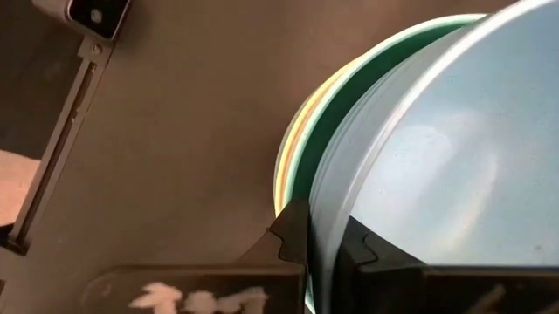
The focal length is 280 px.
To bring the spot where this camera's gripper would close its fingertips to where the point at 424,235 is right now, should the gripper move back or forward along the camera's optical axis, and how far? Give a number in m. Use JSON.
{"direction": "forward", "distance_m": 0.024}

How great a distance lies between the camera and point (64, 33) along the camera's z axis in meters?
0.220

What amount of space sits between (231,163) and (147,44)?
4.48 inches

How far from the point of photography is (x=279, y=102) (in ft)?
0.721

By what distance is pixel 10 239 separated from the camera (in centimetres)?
22.7

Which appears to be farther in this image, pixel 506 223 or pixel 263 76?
pixel 263 76

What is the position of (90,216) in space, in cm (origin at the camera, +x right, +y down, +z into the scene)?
(-15.3, 4.7, 22.5)

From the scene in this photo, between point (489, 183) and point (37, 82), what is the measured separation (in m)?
0.316

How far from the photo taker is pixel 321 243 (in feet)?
0.247

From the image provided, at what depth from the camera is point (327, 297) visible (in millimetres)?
73

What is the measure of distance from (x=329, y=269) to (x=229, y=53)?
191 mm

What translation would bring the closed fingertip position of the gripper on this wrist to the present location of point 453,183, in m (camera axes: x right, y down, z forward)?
(0.071, -0.007, 0.023)

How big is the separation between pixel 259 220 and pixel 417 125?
0.144m

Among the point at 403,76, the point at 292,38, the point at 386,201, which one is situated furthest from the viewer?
the point at 292,38

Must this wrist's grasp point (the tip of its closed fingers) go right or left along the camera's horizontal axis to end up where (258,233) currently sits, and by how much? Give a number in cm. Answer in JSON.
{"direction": "left", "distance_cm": 2.9}

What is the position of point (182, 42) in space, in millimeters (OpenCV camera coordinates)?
(-77, -90, 218)

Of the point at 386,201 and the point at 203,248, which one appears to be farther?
the point at 203,248

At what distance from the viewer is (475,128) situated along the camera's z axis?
124 millimetres

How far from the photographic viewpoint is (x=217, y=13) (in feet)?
0.712

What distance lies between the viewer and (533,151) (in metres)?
0.123

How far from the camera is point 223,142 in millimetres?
222

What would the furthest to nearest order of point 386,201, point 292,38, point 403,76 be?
1. point 292,38
2. point 386,201
3. point 403,76

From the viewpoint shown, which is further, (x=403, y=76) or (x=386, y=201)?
(x=386, y=201)

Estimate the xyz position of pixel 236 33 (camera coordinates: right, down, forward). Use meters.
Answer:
(-0.035, -0.097, 0.217)

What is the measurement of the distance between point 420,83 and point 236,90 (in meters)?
0.172

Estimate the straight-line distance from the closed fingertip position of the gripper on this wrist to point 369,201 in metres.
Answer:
0.030

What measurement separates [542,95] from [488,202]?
5.1 centimetres
